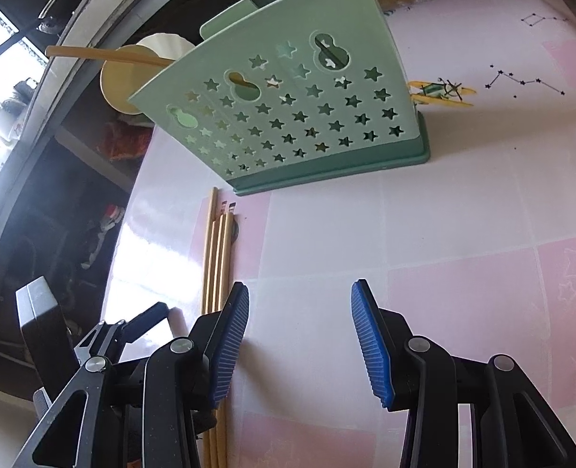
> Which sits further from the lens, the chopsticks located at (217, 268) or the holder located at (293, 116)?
The chopsticks
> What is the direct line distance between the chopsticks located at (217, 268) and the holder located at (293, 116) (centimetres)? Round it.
14 centimeters
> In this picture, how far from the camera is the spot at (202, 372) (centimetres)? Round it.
7 centimeters
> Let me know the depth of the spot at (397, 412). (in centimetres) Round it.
13 centimeters
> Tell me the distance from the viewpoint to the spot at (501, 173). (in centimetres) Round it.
15 centimeters
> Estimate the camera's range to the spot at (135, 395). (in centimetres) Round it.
7 centimeters
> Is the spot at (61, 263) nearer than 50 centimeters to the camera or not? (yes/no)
No
